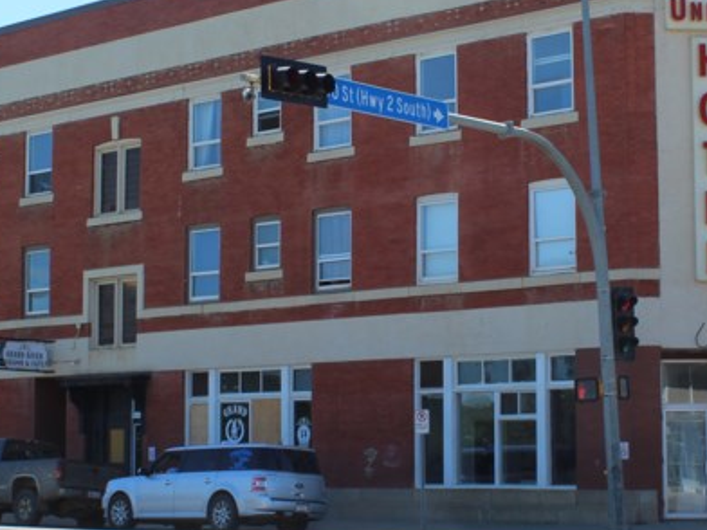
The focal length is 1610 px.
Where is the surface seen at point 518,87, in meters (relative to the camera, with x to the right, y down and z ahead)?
(3.30, -3.56, 32.08)

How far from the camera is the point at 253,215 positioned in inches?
1435

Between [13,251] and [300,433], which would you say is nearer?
[300,433]

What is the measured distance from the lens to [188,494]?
98.1ft

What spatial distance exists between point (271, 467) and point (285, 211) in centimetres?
814

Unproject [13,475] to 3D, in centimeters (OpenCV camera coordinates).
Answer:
(-707, 437, 3351)

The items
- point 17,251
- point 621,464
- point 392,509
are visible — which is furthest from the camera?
point 17,251

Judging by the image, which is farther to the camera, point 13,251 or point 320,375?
point 13,251

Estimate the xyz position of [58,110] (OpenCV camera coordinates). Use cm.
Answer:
(-752, -394, 4108)

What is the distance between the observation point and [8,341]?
39.2 meters

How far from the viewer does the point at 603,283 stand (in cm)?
2493

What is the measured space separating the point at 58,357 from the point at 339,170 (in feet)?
32.5

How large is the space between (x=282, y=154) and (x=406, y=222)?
3980mm

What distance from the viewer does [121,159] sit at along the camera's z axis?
130 ft

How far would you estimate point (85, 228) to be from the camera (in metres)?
40.1

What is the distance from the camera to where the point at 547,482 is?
101 feet

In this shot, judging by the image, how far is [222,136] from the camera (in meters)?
37.3

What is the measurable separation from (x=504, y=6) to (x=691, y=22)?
4006 mm

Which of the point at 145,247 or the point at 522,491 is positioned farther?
the point at 145,247

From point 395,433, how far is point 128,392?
30.2 feet

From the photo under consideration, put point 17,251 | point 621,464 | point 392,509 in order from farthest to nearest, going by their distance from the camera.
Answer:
point 17,251
point 392,509
point 621,464

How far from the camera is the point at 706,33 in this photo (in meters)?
30.4

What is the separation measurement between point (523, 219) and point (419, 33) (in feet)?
15.7
